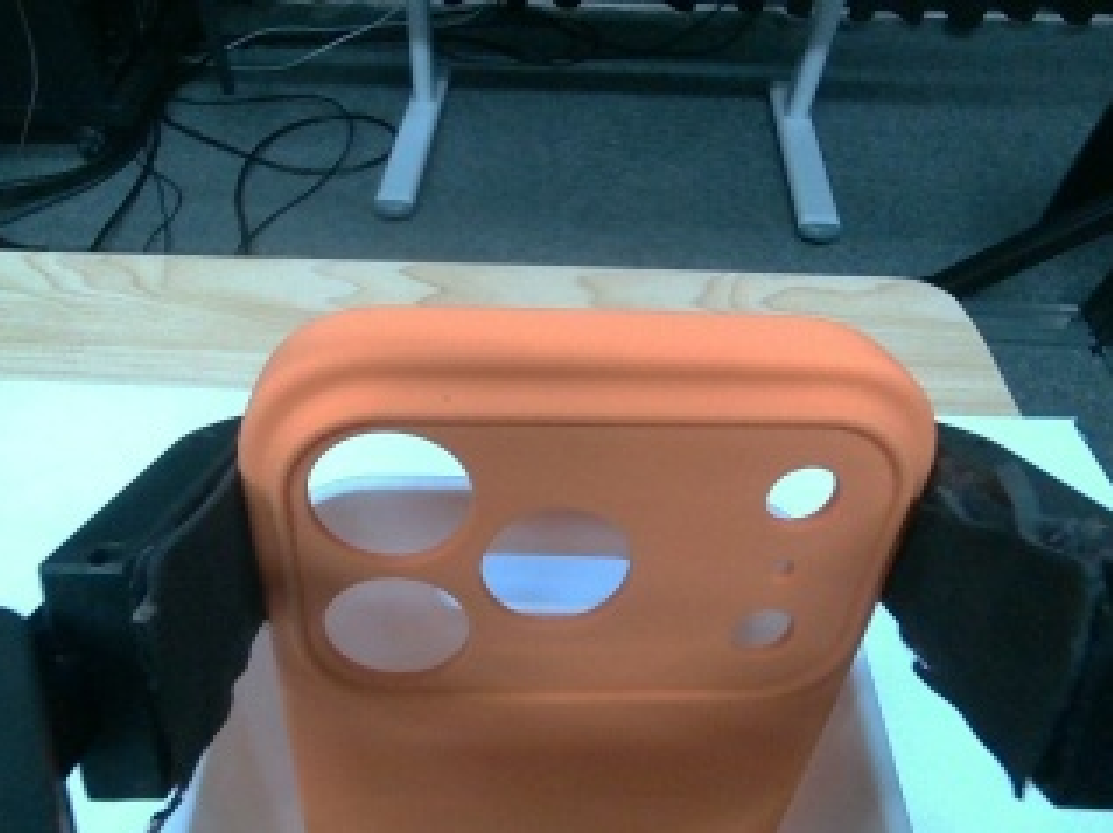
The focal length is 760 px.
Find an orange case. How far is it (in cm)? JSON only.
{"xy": [614, 722], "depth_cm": 9.3}
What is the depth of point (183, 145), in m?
1.518
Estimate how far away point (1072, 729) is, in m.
0.066
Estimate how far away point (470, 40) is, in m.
1.774
